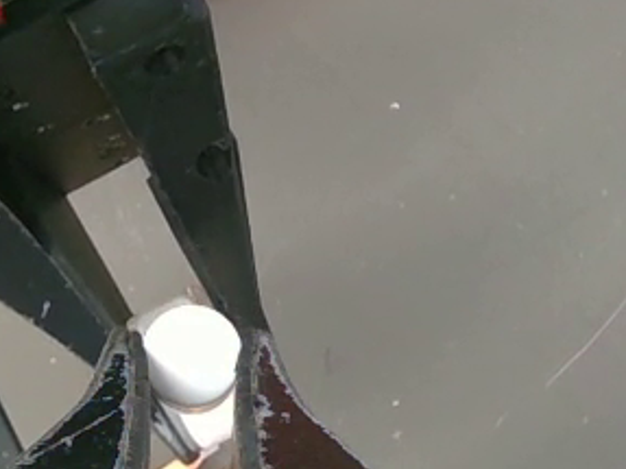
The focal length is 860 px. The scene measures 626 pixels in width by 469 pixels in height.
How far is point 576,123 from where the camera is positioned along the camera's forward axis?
494 mm

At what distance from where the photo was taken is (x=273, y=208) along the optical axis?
0.493 meters

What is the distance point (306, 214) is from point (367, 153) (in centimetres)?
5.0

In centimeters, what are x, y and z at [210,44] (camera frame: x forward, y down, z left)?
(14.9, -3.3, 1.8)

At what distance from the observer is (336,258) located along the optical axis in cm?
48.3

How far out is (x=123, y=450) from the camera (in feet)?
0.302

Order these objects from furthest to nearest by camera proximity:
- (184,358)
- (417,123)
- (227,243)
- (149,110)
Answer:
1. (417,123)
2. (227,243)
3. (149,110)
4. (184,358)

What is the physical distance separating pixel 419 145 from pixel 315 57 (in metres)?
0.083

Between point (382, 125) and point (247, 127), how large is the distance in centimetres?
7.9

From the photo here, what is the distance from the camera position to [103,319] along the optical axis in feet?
0.616

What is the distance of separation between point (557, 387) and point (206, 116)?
0.345m

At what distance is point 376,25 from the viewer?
0.517 metres

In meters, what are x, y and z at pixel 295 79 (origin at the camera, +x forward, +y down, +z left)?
(0.511, -0.092, 0.011)

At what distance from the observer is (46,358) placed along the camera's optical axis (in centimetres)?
48.0

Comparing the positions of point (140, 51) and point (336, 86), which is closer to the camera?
point (140, 51)

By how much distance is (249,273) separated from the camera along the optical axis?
0.638 feet

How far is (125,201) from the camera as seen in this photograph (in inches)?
19.66

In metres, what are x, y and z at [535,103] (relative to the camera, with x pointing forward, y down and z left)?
(0.498, -0.074, -0.125)

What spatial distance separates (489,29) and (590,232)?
131 mm

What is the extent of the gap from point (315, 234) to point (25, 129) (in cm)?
32.0

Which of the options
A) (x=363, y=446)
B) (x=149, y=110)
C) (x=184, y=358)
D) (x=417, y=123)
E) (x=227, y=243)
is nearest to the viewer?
(x=184, y=358)

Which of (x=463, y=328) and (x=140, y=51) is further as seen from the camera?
(x=463, y=328)
